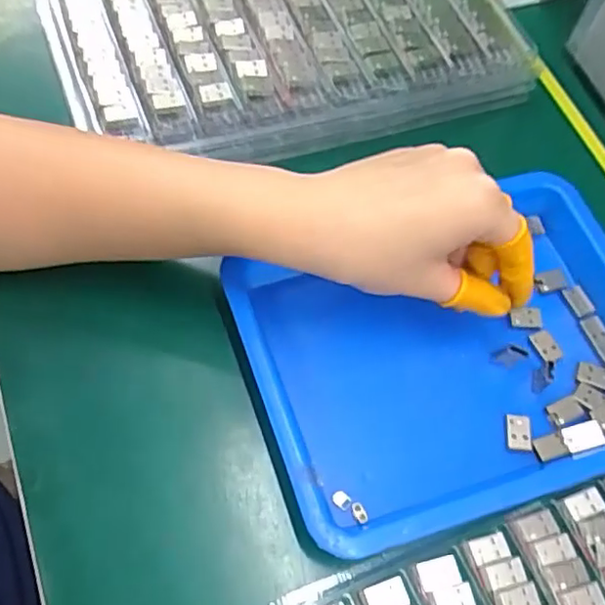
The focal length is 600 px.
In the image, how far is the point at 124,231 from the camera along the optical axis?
29.3cm

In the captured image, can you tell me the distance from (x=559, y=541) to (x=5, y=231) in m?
0.31

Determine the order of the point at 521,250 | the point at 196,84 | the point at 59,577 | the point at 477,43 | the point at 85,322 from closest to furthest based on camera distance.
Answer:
1. the point at 59,577
2. the point at 521,250
3. the point at 85,322
4. the point at 196,84
5. the point at 477,43

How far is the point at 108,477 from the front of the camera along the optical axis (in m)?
0.29

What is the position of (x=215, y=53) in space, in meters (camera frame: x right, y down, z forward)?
(-0.055, -0.151, 0.397)

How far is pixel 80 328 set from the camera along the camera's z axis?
1.081ft

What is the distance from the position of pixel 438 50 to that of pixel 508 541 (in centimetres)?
30.4

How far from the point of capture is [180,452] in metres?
0.30

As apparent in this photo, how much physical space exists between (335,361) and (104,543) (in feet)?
0.48

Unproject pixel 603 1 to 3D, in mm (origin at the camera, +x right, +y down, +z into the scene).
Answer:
(191, -188, 423)

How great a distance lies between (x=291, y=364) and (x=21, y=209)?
151 millimetres

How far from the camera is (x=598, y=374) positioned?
0.33 metres

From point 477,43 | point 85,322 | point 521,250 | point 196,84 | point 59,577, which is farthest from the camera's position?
point 477,43

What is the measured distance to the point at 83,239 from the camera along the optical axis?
0.989ft

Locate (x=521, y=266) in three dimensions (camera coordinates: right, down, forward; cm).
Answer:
(10.4, -1.5, 29.8)

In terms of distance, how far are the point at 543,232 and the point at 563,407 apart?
0.372ft

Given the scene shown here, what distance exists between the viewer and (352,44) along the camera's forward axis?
41.2 cm

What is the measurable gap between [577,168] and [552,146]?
24 mm

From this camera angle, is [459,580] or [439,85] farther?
[439,85]

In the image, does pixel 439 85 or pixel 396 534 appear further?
pixel 439 85

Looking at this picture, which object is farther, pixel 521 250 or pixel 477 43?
pixel 477 43

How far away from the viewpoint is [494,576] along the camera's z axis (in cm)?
26.9

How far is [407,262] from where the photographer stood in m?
0.28
